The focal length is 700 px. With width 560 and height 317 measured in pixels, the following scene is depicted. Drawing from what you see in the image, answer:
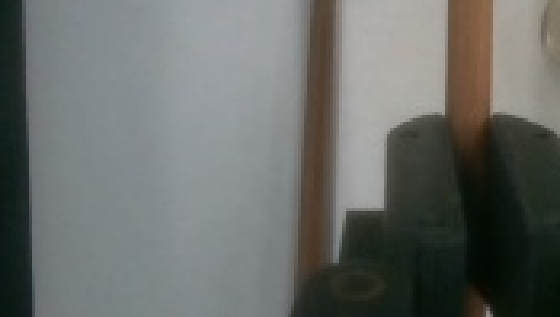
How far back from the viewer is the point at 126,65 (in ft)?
0.541

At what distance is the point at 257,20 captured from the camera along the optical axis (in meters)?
0.163

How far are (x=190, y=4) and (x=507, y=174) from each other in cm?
10.0

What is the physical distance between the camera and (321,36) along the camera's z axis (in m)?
0.163

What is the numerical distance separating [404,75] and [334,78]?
1.7 centimetres

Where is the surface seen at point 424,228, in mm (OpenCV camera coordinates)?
(16, 8, 76)

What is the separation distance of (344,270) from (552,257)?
2.2 cm

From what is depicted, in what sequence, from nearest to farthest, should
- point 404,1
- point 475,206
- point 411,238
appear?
1. point 411,238
2. point 475,206
3. point 404,1

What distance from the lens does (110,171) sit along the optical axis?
16.7 centimetres

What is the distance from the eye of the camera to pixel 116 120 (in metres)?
0.166

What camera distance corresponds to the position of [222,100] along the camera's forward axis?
0.165 m

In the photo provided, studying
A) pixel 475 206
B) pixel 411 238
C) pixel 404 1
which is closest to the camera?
pixel 411 238

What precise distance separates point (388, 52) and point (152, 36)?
0.178 ft

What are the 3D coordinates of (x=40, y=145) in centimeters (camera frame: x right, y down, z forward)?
(-5.2, -0.3, 16.7)

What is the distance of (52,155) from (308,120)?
5.8cm

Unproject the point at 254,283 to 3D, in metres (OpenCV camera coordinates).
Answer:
(-0.005, 0.029, 0.168)

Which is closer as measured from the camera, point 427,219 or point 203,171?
point 427,219

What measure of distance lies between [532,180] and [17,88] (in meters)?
0.127

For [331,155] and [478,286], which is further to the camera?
[331,155]

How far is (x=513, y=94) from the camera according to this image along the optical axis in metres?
0.163

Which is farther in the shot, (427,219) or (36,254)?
(36,254)

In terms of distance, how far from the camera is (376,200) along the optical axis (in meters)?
0.166

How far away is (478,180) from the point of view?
98 millimetres
